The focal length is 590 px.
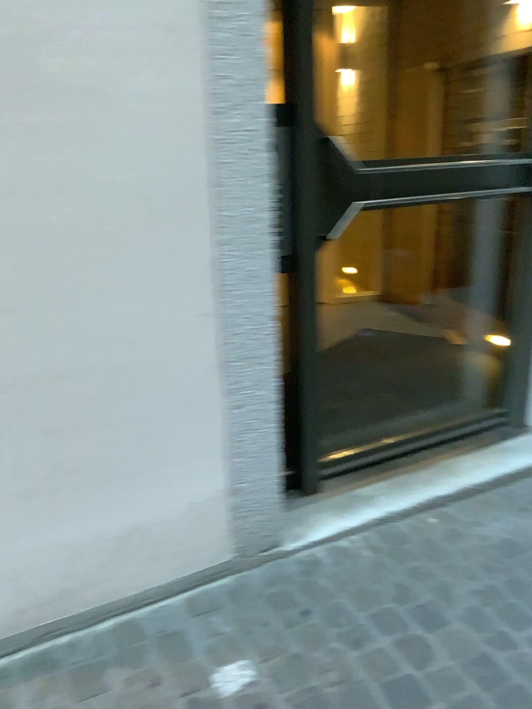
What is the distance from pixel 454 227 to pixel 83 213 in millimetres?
3230

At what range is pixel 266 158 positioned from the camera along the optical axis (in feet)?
4.78

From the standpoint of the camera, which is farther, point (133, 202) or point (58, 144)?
point (133, 202)

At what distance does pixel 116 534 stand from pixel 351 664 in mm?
677

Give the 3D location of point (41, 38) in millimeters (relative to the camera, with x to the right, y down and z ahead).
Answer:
(-444, -613, 1175)

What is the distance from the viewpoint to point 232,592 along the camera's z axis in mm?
1691

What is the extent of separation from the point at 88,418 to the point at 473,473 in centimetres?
149

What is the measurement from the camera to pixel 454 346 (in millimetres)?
3729

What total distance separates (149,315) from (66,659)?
0.89m

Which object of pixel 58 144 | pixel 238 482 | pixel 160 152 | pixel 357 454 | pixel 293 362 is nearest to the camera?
pixel 58 144

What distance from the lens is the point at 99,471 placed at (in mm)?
1479

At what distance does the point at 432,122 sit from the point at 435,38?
1.80 ft

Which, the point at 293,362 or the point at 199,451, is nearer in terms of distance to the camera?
the point at 199,451

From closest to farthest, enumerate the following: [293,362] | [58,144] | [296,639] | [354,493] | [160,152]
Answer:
[58,144] → [160,152] → [296,639] → [293,362] → [354,493]

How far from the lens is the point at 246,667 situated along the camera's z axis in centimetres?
145

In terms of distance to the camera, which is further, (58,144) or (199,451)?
(199,451)

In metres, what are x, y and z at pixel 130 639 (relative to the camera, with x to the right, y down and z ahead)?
(-0.35, 0.76, 1.54)

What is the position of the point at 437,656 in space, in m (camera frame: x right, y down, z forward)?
(0.44, 0.78, 1.49)

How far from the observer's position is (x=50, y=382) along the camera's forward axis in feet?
4.48

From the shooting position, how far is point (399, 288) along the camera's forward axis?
15.6ft

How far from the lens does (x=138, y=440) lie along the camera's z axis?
150 cm

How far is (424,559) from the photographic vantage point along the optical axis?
72.4 inches

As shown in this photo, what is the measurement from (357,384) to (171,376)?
1795mm
